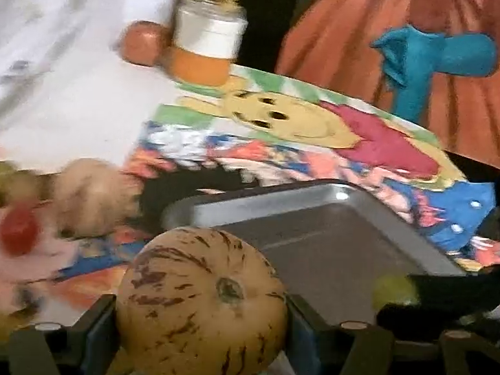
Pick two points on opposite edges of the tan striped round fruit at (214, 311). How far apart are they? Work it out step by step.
Real size ≈ 4.9 cm
Endpoints: (116, 311), (286, 311)
Apparent size = 286 − 116 = 170 px
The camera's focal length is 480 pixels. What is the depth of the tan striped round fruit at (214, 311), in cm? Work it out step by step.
Distance from the camera = focal length × real size ÷ apparent size = 480 × 4.9 ÷ 170 = 13.8 cm
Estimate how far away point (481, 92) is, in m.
0.815
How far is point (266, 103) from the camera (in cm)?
60.3
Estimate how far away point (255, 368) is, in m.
0.129
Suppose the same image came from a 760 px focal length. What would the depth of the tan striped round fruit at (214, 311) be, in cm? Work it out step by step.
Distance from the camera = focal length × real size ÷ apparent size = 760 × 4.9 ÷ 170 = 21.9 cm
